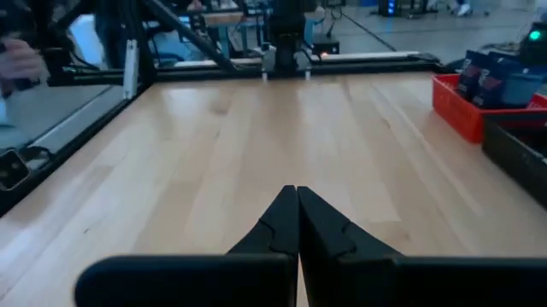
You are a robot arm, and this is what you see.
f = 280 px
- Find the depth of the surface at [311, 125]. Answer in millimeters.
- 481 mm
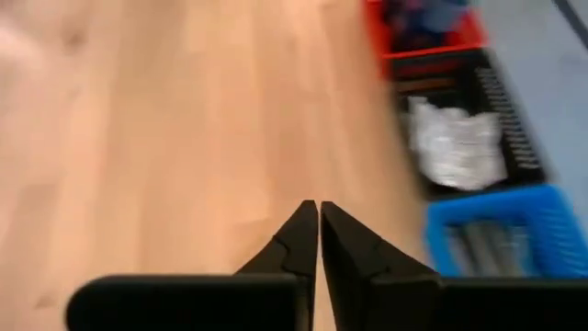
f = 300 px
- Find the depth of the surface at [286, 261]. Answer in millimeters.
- 64 mm
